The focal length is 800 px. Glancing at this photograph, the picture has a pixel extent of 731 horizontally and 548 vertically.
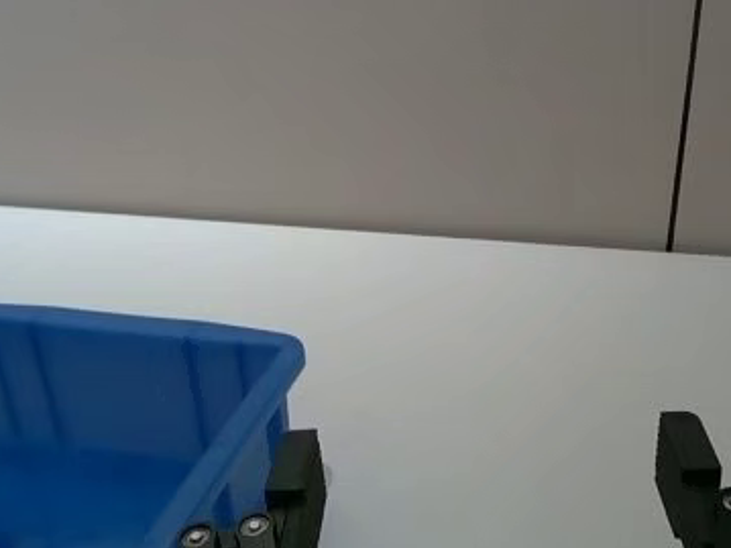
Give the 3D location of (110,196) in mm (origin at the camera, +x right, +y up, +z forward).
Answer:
(-202, 63, 669)

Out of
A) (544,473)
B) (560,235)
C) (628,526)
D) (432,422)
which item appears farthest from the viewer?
(560,235)

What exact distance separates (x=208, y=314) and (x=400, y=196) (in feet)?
0.56

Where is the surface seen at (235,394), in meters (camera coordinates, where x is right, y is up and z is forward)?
(-0.056, -0.052, 0.362)

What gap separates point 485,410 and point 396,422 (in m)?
0.05

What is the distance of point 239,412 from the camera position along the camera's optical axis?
0.30 m

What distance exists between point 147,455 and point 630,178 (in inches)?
14.18

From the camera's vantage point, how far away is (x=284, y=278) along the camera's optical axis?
554 mm

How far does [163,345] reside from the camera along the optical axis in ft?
1.18

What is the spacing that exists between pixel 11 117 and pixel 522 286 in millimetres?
422

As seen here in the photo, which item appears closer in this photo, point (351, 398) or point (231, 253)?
point (351, 398)

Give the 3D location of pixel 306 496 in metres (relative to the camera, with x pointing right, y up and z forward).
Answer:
(-0.011, -0.043, 0.161)

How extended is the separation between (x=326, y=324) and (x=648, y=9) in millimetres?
288

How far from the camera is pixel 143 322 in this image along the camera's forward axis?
0.37 m

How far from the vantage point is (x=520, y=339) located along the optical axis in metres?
0.47

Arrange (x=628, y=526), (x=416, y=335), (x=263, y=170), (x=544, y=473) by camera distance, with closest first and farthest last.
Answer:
(x=628, y=526) → (x=544, y=473) → (x=416, y=335) → (x=263, y=170)

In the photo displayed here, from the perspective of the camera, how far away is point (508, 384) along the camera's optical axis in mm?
429

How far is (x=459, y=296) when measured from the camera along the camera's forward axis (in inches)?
20.35

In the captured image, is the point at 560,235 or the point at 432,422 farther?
the point at 560,235

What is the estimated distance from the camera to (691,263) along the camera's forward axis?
53.9 cm

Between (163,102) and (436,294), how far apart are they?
0.855ft

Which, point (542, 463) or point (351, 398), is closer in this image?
point (542, 463)

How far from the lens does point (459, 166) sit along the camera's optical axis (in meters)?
0.58
